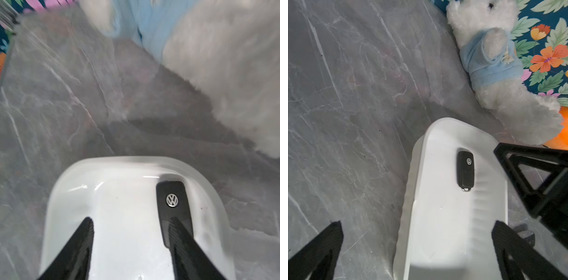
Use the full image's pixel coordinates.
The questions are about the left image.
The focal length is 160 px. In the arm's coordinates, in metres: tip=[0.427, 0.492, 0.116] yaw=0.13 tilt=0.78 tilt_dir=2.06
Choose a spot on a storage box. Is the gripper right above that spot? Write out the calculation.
Storage box: pixel (113, 194)
Going straight down, the gripper lands at: (152, 205)
Error right in the image ~ -0.044 m
Error up in the image ~ 0.010 m
Image right, in the arm's axes = (cos(yaw), sin(yaw)) = (cos(0.13), sin(0.13)) = (0.992, 0.130)
Image up, in the arm's axes = (-sin(yaw), cos(yaw)) = (-0.130, 0.992)
Move = error right * image right + error up * image up = -0.044 * (0.992, 0.130) + 0.010 * (-0.130, 0.992) = (-0.045, 0.004) m
New position = tip + move = (0.427, 0.492) + (-0.045, 0.004) = (0.382, 0.496) m
Length of the move = sqrt((-0.045)**2 + 0.004**2) = 0.045 m
Lined up (within 0.02 m)? 0.045 >= 0.02, so no
